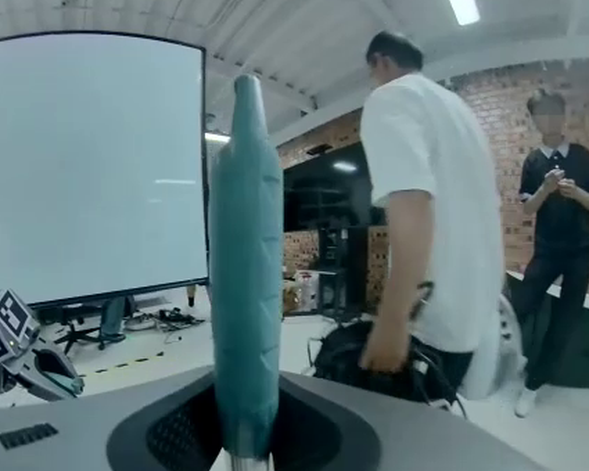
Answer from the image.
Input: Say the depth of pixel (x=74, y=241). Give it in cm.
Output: 34 centimetres
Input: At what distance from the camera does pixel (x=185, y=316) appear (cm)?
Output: 182 centimetres
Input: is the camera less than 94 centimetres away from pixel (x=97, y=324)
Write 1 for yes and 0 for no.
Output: 0
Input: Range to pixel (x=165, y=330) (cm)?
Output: 164 centimetres
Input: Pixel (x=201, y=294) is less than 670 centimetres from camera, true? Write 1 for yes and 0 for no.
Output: 1
